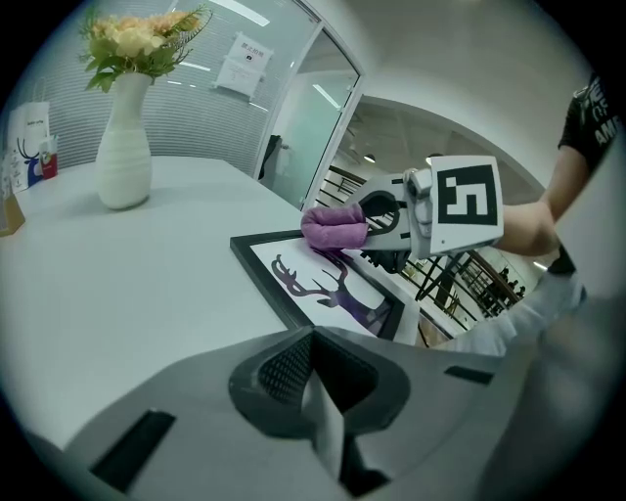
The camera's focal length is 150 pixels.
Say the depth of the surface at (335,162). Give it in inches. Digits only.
180.0
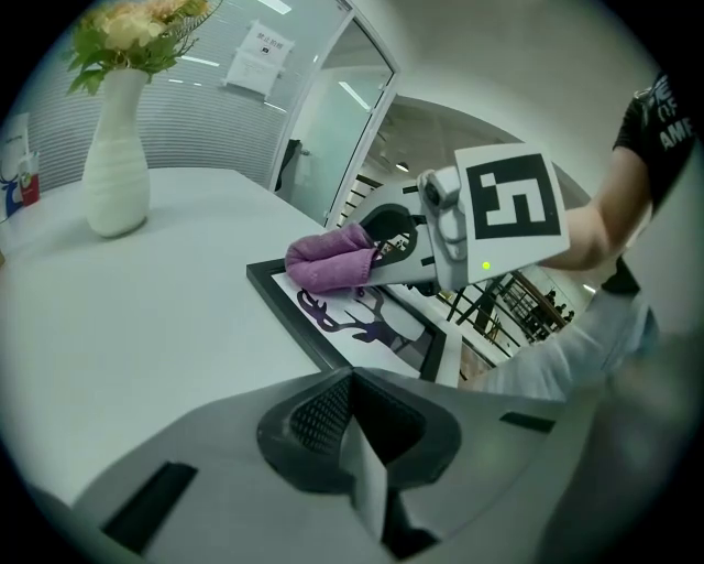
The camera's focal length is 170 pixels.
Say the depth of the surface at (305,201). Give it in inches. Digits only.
85.1
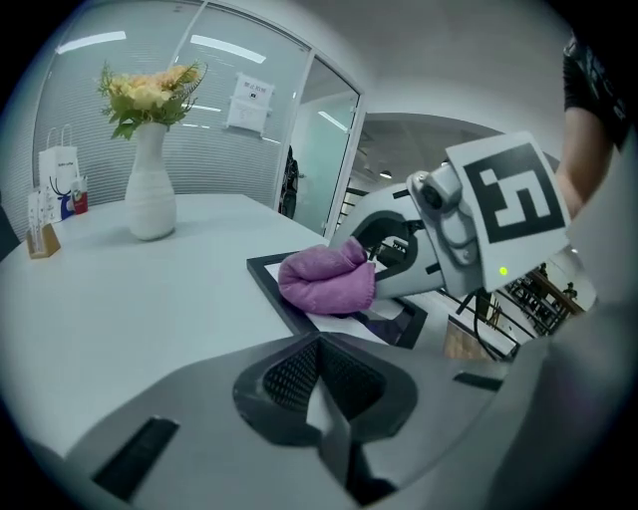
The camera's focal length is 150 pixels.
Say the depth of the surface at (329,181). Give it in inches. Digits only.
80.7
